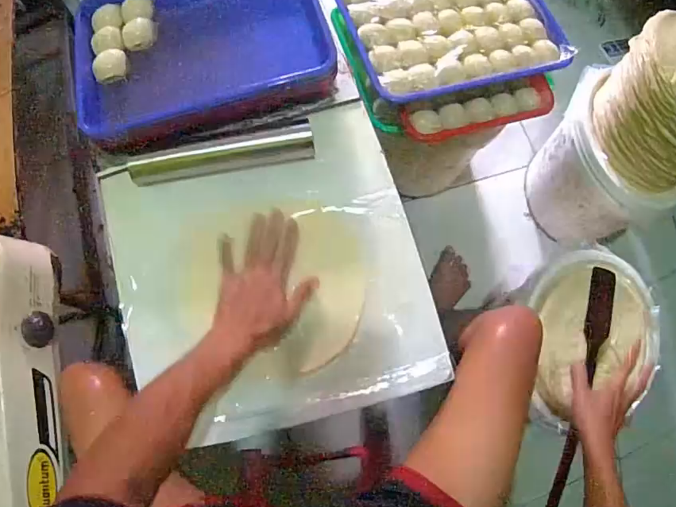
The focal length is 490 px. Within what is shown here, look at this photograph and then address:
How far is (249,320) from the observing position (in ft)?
1.857

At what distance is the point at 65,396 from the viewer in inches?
22.28

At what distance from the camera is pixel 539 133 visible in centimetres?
121.4

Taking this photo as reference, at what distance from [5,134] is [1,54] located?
0.189 meters

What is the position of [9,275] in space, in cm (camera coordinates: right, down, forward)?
(-42.5, 3.4, 53.4)

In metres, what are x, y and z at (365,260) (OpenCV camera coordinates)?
(0.034, 0.008, 0.614)

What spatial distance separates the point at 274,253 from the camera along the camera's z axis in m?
0.606

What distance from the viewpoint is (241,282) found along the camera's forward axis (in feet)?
1.928

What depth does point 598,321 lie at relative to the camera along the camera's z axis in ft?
2.351

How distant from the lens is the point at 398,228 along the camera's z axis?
0.621 metres

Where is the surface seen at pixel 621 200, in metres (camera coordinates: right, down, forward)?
(0.549, -0.092, 0.820)

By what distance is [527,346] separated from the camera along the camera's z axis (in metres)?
0.594

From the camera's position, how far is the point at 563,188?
3.088 feet
